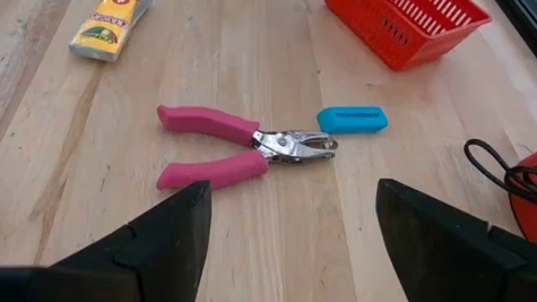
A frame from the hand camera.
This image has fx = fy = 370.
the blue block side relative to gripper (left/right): right
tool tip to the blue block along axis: 19.1 cm
